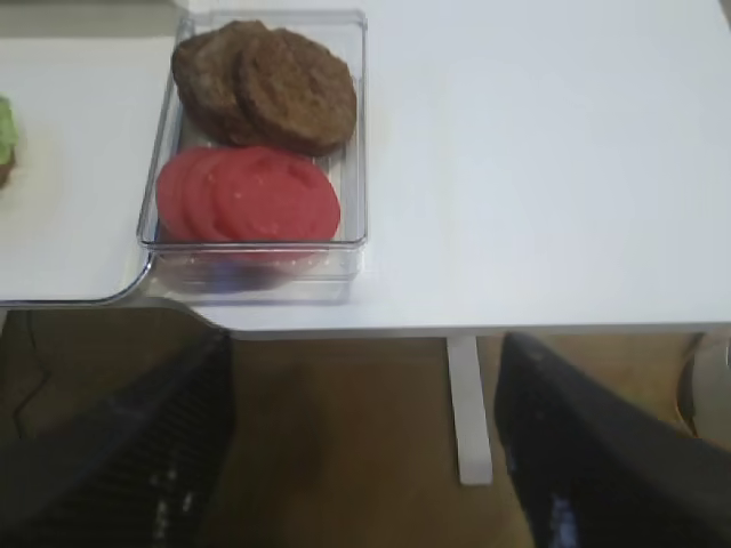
* **point <304, 496> depth (from camera):** 1023 millimeters
* **point <78, 388> depth (from camera):** 1139 millimeters
* **point <32, 209> depth (from camera):** 383 millimeters
* **point <129, 452> depth (from camera):** 71 millimeters
* **point <56, 354> depth (from camera):** 1169 millimeters
* **point <241, 280> depth (from camera):** 361 millimeters
